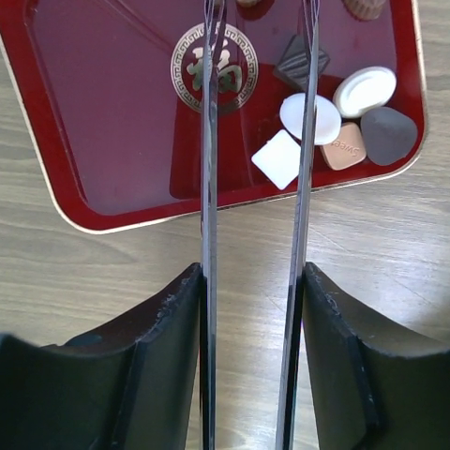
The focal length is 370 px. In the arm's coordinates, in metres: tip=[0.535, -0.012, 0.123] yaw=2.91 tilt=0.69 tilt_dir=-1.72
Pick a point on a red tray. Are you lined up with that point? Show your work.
Red tray: at (101, 67)
Spot straight below the gripper: (264, 223)
Gap right in the image ~ -0.106 m
Gap up in the image ~ 0.104 m
Image right, in the arm's axes = (cos(yaw), sin(yaw)) = (cos(2.91), sin(2.91)) = (-0.973, 0.230)
Image up, in the arm's axes = (-sin(yaw), cos(yaw)) = (-0.230, -0.973)
Move = gap right * image right + gap up * image up = -0.106 * (-0.973, 0.230) + 0.104 * (-0.230, -0.973) = (0.079, -0.126) m
Goal = tip + move = (0.535, -0.012) + (0.079, -0.126) = (0.614, -0.138) m
Length of the move = sqrt(0.079**2 + (-0.126)**2) = 0.149 m
Lined up (within 0.02 m)? 0.149 >= 0.02, so no
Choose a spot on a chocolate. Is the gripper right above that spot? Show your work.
Chocolate: at (389, 131)
Spot straight below the gripper: (264, 223)
Gap right in the image ~ 0.074 m
Gap up in the image ~ 0.060 m
Image right, in the arm's axes = (cos(yaw), sin(yaw)) = (cos(2.91), sin(2.91)) = (-0.973, 0.230)
Image up, in the arm's axes = (-sin(yaw), cos(yaw)) = (-0.230, -0.973)
Move = gap right * image right + gap up * image up = 0.074 * (-0.973, 0.230) + 0.060 * (-0.230, -0.973) = (-0.086, -0.041) m
Goal = tip + move = (0.535, -0.012) + (-0.086, -0.041) = (0.449, -0.053) m
Length of the move = sqrt((-0.086)**2 + (-0.041)**2) = 0.095 m
Lined up (within 0.02 m)? 0.095 >= 0.02, so no
